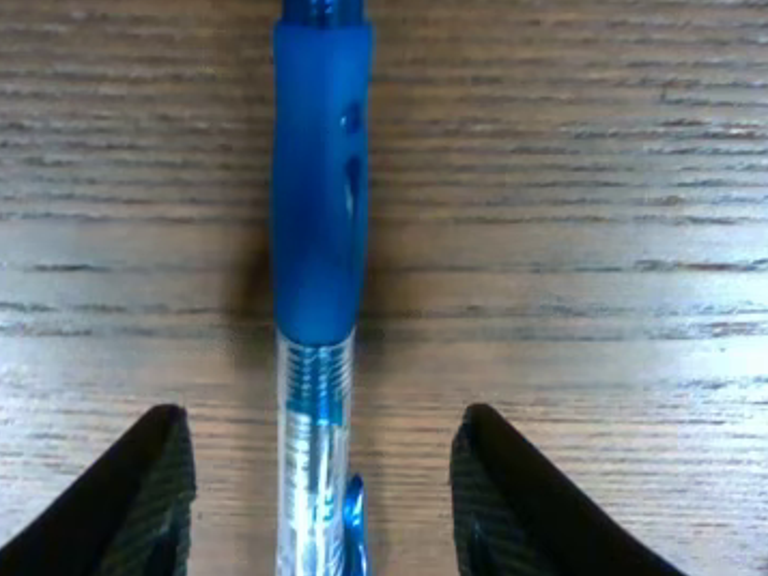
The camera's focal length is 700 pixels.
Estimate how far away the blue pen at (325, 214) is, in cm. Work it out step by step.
True size: about 1.1 cm
Edge pixels: (271, 214), (366, 215)
Size in pixels = sqrt((366 - 271)^2 + (215 - 214)^2) = 95 px
Distance from the camera = focal length * true size / size in pixels = 700 * 1.1 / 95 = 8.1 cm
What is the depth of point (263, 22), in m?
0.08
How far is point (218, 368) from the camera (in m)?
0.11
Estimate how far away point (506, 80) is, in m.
0.09
